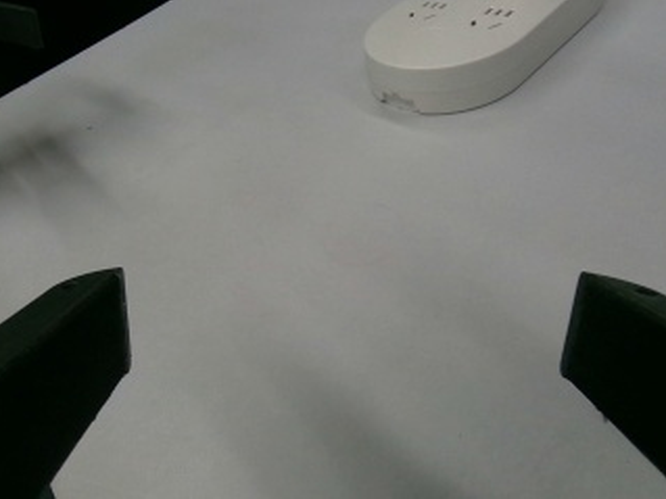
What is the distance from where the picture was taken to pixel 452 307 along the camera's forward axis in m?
0.187

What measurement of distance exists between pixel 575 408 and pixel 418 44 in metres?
0.205

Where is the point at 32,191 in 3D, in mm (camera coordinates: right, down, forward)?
(-228, -44, 326)

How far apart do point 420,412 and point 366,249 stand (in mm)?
80

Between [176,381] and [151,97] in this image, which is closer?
[176,381]

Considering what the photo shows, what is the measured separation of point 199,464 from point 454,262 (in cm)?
13.2

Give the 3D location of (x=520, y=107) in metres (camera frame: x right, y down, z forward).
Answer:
(0.102, -0.078, 0.255)

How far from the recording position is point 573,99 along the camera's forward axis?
250 millimetres

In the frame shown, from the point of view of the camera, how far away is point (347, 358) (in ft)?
0.601

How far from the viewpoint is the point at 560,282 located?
18.4cm

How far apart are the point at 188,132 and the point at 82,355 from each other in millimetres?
279

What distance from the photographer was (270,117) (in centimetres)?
31.0

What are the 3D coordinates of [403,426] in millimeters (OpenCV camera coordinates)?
(25, 62, 161)

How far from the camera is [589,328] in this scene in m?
0.083

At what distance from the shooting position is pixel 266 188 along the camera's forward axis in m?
0.263

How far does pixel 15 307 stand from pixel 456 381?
9.43 inches

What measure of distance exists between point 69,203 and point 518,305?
0.944 feet

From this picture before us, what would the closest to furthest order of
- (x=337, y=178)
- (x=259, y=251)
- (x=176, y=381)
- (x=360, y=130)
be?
(x=176, y=381), (x=259, y=251), (x=337, y=178), (x=360, y=130)

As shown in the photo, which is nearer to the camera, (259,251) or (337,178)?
(259,251)

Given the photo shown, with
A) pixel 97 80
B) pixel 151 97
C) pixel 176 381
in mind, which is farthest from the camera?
pixel 97 80

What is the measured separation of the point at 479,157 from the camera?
0.239 metres

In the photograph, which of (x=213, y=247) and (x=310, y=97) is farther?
(x=310, y=97)

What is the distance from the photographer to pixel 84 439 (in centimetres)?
18.5
